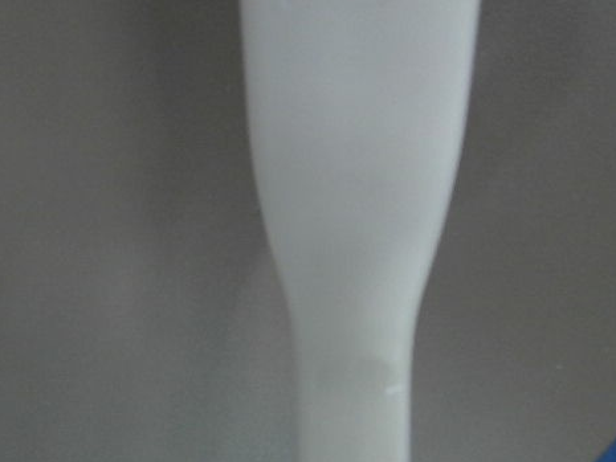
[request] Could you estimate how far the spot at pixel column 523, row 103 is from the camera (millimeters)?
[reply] 202 mm, roughly.
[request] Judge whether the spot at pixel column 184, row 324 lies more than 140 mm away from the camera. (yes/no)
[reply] Yes
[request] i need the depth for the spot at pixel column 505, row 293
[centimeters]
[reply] I'd say 22.7 cm.
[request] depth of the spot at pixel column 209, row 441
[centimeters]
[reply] 26.6 cm from the camera.
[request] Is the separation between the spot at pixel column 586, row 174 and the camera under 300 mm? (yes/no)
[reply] Yes
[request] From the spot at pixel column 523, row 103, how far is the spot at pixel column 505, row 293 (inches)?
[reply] Around 2.7 in, point to point.
